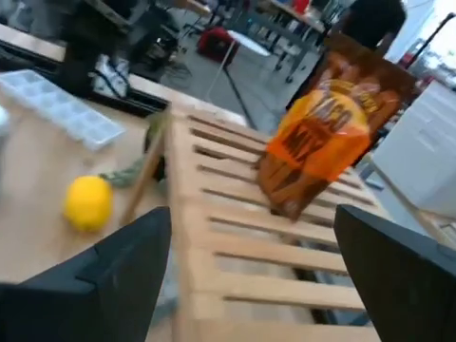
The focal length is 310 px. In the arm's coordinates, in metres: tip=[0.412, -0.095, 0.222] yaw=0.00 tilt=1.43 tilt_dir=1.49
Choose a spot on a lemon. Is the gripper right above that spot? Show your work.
Lemon: pixel (88, 199)
Where the gripper would land: (184, 315)
Gap right in the picture: about -0.079 m
Gap up in the picture: about 0.176 m
Picture right, in the arm's axes = (cos(yaw), sin(yaw)) = (cos(0.00), sin(0.00)) = (1.000, 0.000)
Picture up, in the arm's axes = (-sin(yaw), cos(yaw)) = (0.000, 1.000)
Move = gap right * picture right + gap up * picture up = -0.079 * (1.000, 0.000) + 0.176 * (0.000, 1.000) = (-0.079, 0.176) m
Goal = tip + move = (0.412, -0.095) + (-0.079, 0.176) = (0.333, 0.081) m
Length of the move = sqrt((-0.079)^2 + 0.176^2) = 0.193 m
Lined up (within 0.02 m)? 0.193 >= 0.02, so no
